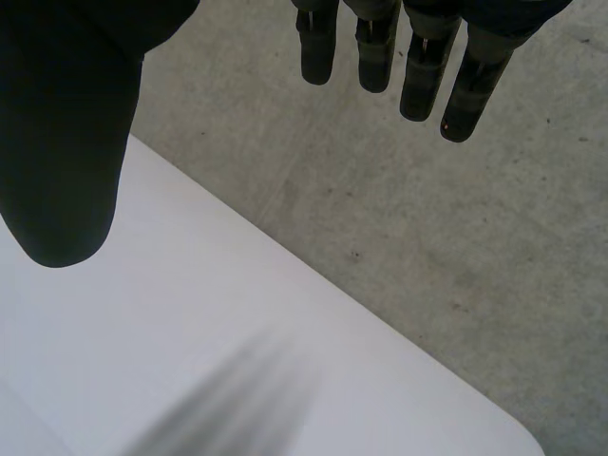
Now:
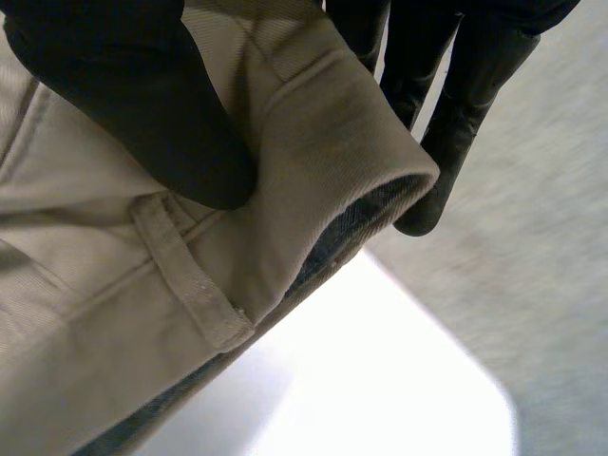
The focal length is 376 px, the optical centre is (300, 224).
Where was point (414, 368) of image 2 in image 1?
[441, 419]
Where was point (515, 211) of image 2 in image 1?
[500, 244]
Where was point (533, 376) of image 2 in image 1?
[551, 406]
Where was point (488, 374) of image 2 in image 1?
[507, 412]
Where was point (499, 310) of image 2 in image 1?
[504, 343]
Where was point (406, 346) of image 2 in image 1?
[426, 397]
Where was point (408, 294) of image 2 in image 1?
[413, 343]
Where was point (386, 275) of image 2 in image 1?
[387, 326]
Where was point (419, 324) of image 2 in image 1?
[431, 371]
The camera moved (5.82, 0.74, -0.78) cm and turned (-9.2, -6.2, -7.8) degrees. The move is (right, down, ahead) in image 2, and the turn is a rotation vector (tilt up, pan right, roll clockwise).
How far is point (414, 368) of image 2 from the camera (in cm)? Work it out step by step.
Match in image 1: (441, 419)
Lens distortion: small
With the camera's turn undone = (441, 419) rotated by (9.2, 6.2, 7.8) degrees = (454, 373)
Disparity in x = 454 - 414 = 40 px
Pixels from centre = 454 - 300 = 154 px
Depth = (focal length * move right - pixels from centre * move ahead) / disparity = (376 * 5.82 - 154 * (-0.78)) / 40 = (2188.32 - (-120.12)) / 40 = 2308.44 / 40 = 57.7 cm
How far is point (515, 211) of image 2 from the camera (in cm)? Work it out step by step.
Match in image 1: (500, 244)
Lens distortion: small
With the camera's turn undone = (500, 244) rotated by (9.2, 6.2, 7.8) degrees = (554, 215)
Disparity in x = 554 - 515 = 39 px
Pixels from centre = 554 - 300 = 254 px
Depth = (focal length * move right - pixels from centre * move ahead) / disparity = (376 * 5.82 - 254 * (-0.78)) / 39 = (2188.32 - (-198.12)) / 39 = 2386.44 / 39 = 61.2 cm
